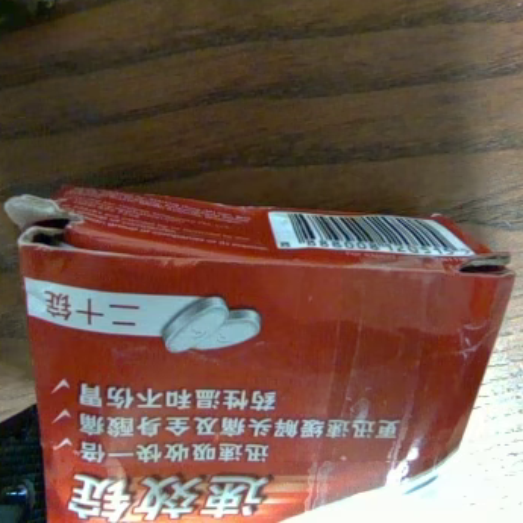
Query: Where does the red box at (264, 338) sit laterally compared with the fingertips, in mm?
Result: Left: 3 mm
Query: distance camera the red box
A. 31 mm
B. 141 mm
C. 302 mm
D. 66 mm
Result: D.
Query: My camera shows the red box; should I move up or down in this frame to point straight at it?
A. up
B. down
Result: A.
